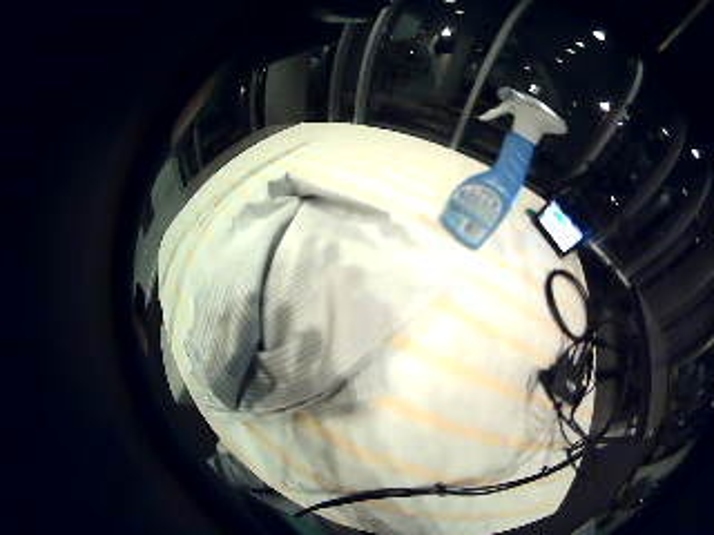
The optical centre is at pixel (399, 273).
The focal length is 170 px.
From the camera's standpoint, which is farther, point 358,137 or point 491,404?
point 358,137

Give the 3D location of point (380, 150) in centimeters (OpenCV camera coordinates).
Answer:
(-5.5, -35.6, 41.7)

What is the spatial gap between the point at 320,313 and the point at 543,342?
31.1 centimetres

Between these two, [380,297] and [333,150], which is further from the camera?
[333,150]

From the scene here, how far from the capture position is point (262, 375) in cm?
11.1

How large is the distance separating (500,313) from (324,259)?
9.61 inches

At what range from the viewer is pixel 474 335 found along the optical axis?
0.627ft

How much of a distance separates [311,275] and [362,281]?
0.198 ft

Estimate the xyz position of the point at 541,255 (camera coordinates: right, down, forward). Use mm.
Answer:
(307, -39, 294)

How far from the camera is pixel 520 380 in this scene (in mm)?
163

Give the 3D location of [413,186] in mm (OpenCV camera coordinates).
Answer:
(31, -186, 334)

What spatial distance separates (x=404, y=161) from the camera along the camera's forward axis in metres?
0.394

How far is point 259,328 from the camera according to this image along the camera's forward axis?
13.7 cm

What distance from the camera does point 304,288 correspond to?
169mm

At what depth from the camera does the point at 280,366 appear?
122mm

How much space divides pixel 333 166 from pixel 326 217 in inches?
8.63

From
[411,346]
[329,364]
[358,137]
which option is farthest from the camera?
[358,137]

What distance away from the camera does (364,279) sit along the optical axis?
18.7cm

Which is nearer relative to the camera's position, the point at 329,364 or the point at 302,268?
the point at 329,364

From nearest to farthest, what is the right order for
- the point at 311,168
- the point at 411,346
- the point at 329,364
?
the point at 329,364
the point at 411,346
the point at 311,168

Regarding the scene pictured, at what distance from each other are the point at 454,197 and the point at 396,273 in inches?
5.98

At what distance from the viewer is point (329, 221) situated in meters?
0.224

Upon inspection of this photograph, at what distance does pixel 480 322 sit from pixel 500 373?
72 mm
